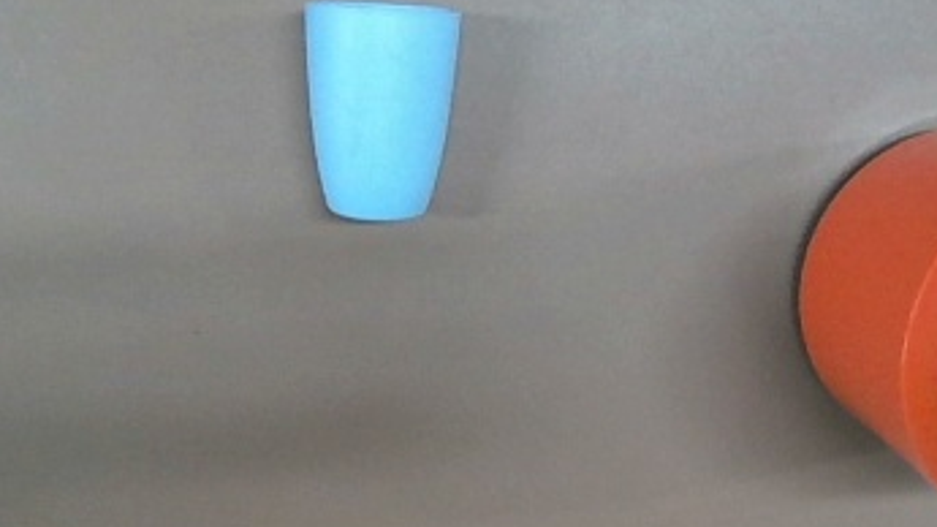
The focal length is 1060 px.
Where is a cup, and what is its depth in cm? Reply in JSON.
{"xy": [384, 58], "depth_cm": 51.2}
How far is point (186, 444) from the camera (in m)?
0.623
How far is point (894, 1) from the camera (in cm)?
56.1
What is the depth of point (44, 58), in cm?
56.9
